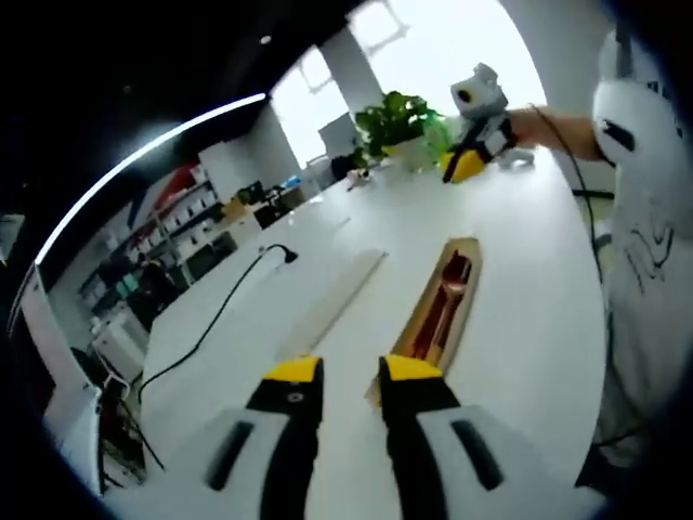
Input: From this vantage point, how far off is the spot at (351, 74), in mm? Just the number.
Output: 2158
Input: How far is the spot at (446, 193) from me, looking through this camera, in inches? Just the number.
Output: 20.6
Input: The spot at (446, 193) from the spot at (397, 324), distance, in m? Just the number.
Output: 0.410
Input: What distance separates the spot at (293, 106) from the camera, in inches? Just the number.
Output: 123.6
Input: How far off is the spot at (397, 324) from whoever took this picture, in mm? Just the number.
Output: 249
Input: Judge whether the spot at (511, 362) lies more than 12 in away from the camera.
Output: no
